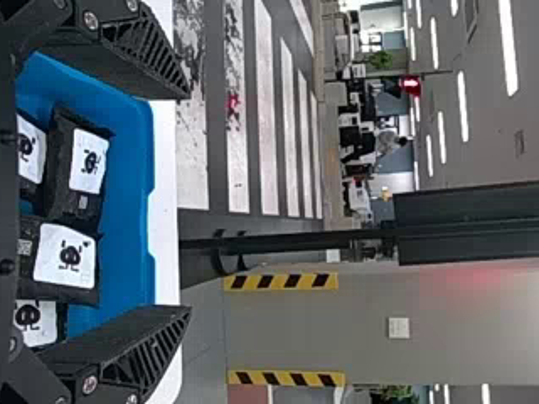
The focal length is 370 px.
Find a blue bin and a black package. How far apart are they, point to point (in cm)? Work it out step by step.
Blue bin: at (51, 85), depth ≈ 37.5 cm
Black package: at (59, 273), depth ≈ 35.2 cm
Difference across the image ≈ 19.3 cm
Depth difference = 37.5 - 35.2 = 2.3 cm
Distance = √(difference across the image² + depth difference²) = √(19.3² + 2.3²) = 19.4 cm
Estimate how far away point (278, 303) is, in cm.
245.3
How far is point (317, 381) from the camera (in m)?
2.379
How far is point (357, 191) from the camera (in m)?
7.436
